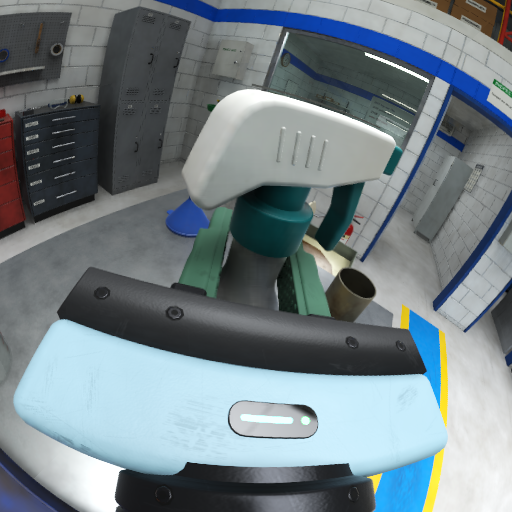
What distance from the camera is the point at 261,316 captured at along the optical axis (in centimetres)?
6.5

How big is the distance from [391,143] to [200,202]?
8.3 cm

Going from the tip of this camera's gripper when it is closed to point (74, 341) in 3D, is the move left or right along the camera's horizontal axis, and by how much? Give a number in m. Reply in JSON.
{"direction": "left", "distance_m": 0.039}

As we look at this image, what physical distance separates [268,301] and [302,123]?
0.285 ft

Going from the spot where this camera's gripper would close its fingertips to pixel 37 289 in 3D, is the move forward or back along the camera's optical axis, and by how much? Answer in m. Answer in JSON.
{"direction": "forward", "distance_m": 0.162}

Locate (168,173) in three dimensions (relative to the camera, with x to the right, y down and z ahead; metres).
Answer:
(-1.092, -1.030, 2.817)

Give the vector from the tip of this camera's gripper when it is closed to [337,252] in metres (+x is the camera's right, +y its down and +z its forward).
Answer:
(0.474, -0.004, 1.220)

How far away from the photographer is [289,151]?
0.241 ft

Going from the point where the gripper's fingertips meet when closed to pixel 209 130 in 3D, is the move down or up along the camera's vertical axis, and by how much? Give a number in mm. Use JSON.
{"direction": "up", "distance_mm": 24}

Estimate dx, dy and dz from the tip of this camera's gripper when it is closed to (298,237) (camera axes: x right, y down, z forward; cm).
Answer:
(1.8, 0.9, -5.4)

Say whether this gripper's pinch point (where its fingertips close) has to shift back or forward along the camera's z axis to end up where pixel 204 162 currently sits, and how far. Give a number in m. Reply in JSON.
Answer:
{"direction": "back", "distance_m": 0.083}

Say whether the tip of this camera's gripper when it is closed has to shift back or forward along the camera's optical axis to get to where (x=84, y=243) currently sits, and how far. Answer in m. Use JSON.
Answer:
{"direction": "forward", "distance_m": 0.285}

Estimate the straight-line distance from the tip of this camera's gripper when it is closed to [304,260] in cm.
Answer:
4.6

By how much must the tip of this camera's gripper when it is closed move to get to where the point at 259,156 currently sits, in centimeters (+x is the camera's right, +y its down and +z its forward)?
(0.2, -1.4, -8.1)

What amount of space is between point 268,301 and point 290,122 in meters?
0.087

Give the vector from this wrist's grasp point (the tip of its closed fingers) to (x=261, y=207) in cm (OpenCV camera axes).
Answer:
(0.3, -0.2, -6.2)

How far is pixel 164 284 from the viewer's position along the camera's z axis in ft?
1.410

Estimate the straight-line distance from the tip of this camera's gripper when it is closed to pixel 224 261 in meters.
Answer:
0.385

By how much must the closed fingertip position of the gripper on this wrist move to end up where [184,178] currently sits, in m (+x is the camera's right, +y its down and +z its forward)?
(-0.024, -0.011, -0.071)

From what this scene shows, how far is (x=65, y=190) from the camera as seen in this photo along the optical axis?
1572 millimetres
